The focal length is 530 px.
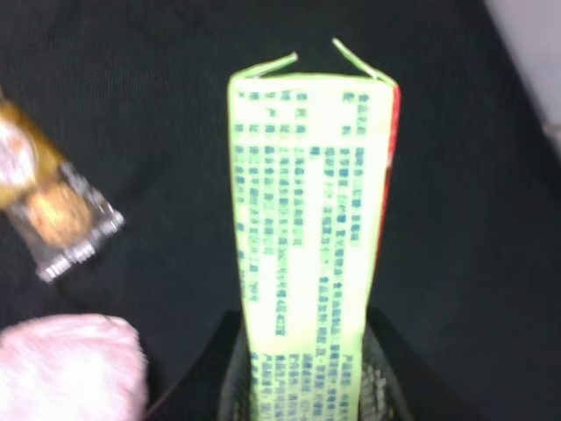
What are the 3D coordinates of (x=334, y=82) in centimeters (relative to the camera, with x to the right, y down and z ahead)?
(0.9, -2.2, 8.8)

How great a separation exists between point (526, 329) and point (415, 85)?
0.206 metres

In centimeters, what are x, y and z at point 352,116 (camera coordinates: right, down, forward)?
(1.3, -1.7, 9.0)

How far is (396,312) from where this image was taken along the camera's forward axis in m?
0.387

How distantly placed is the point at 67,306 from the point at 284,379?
269mm

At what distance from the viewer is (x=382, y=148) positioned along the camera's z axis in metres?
0.092

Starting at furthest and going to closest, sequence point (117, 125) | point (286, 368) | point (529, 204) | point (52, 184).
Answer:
point (529, 204), point (117, 125), point (52, 184), point (286, 368)

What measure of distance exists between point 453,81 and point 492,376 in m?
0.225

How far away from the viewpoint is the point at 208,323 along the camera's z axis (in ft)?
1.182

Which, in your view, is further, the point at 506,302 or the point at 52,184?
the point at 506,302

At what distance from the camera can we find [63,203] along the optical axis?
1.012 ft

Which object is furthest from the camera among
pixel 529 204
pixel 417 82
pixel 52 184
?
pixel 529 204

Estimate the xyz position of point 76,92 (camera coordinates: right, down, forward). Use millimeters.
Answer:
(-123, -75, 325)

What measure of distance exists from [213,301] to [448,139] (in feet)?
0.660

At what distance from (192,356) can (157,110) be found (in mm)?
165

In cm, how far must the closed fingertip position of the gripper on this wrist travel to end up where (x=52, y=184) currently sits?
23.5

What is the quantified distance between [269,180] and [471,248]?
334 mm

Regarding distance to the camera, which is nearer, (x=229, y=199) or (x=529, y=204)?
(x=229, y=199)

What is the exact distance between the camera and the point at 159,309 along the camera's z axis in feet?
1.156

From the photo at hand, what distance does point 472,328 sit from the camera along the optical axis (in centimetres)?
40.1

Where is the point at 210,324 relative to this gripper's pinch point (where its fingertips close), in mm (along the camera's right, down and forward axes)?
(-51, 44, 241)

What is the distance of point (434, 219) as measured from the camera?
385 millimetres

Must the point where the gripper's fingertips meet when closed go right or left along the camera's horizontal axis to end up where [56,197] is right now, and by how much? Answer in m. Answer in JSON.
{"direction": "left", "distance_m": 0.133}

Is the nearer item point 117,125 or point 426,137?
point 117,125

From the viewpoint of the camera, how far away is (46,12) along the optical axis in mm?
316

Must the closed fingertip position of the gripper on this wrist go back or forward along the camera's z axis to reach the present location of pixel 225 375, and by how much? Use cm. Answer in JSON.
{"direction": "back", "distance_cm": 2.9}

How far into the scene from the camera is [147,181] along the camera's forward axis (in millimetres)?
341
